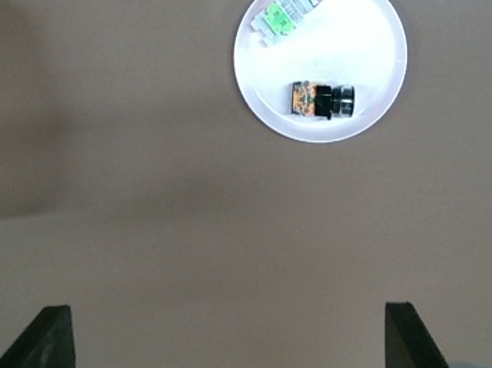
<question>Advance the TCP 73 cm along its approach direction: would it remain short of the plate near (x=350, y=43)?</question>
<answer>nope</answer>
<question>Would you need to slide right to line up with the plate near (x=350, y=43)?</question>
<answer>yep</answer>
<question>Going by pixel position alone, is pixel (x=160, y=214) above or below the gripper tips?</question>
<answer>above</answer>
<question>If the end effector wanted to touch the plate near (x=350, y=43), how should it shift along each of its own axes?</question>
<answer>10.8 cm to the right, 9.6 cm up and 42.4 cm forward</answer>
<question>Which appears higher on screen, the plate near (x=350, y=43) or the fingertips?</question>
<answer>the plate near (x=350, y=43)</answer>
